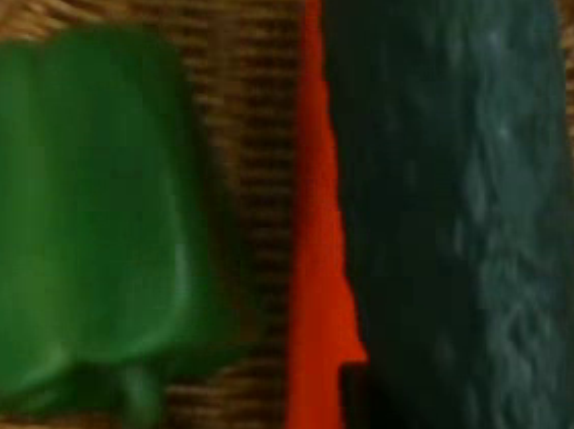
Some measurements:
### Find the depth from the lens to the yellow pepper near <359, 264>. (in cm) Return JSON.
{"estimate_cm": null}

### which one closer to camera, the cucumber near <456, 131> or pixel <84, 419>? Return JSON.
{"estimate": "cucumber near <456, 131>"}

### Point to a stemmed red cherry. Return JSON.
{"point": null}

